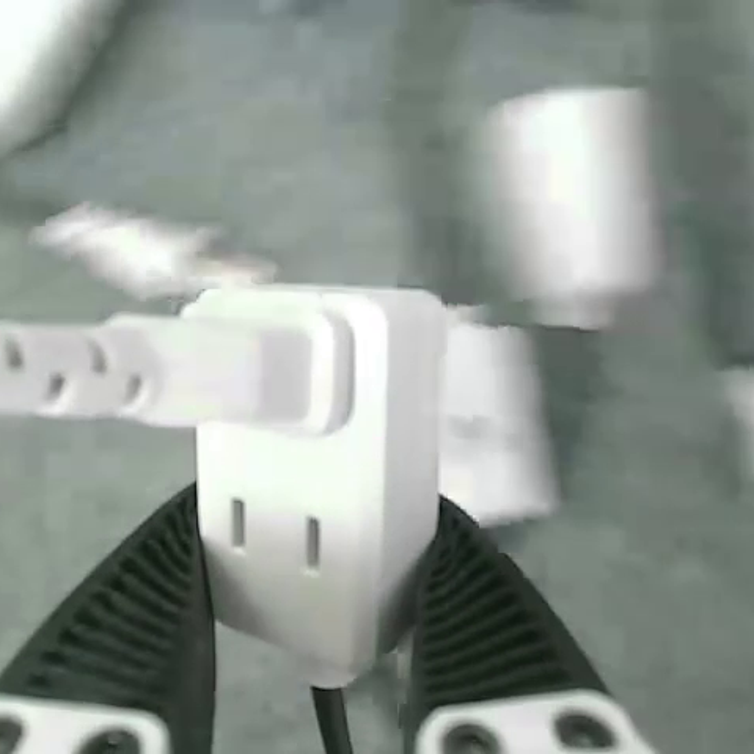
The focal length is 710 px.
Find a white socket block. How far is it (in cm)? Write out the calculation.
Position in the image: (564, 153)
Edge pixels: (558, 89), (577, 327)
Span in pixels = sqrt((577 - 558)^2 + (327 - 89)^2) = 239 px
Real span ≈ 6.8 cm
Depth = focal length * real span / span in pixels = 710 * 6.8 / 239 = 20.2 cm
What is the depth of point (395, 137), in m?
0.20
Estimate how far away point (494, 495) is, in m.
0.20
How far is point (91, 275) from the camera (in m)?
0.21
